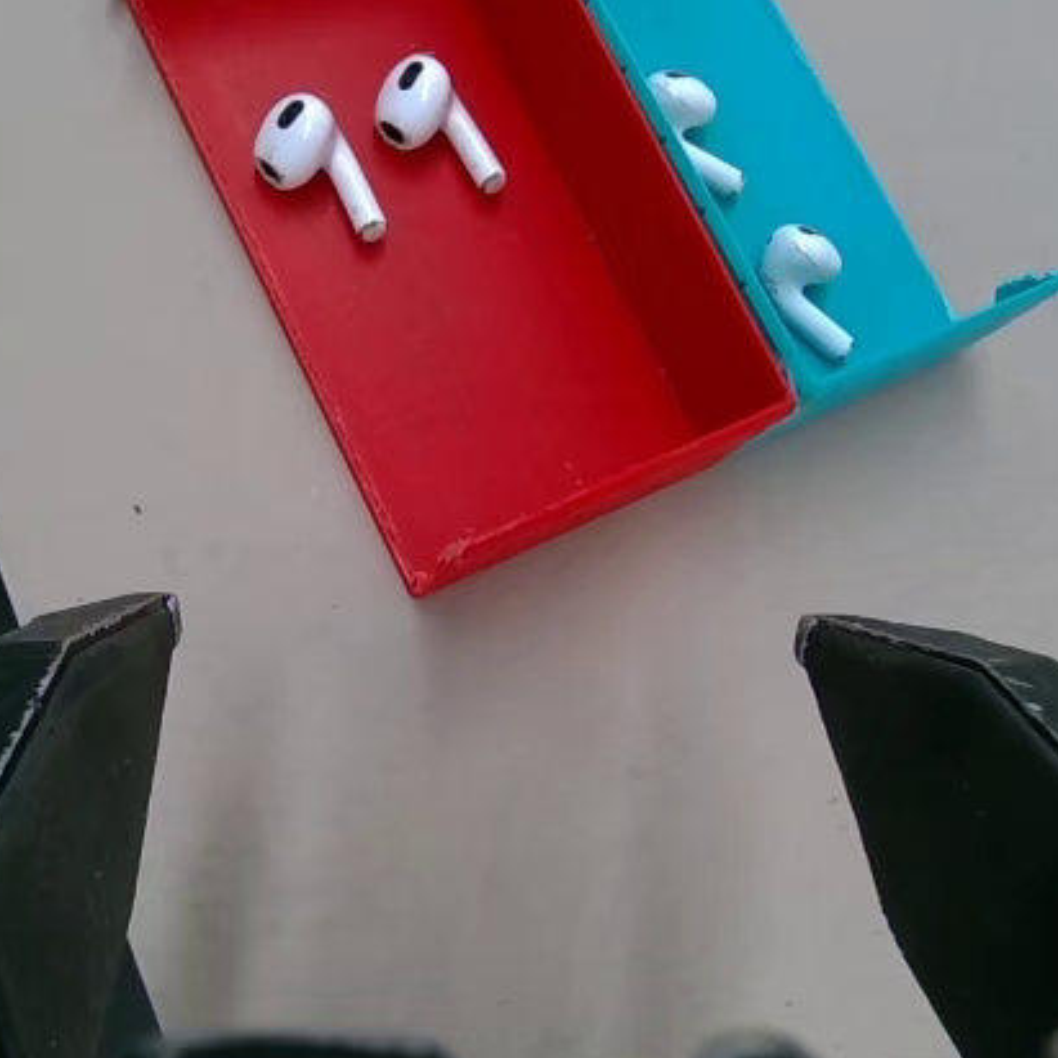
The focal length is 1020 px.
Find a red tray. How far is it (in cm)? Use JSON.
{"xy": [547, 348], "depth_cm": 20.7}
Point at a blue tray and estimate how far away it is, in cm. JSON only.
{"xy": [696, 14], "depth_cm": 23.7}
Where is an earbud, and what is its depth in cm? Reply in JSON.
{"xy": [299, 142], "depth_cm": 19.5}
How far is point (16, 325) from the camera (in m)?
0.189
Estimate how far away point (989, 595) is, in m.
0.217
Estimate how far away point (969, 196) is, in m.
0.243
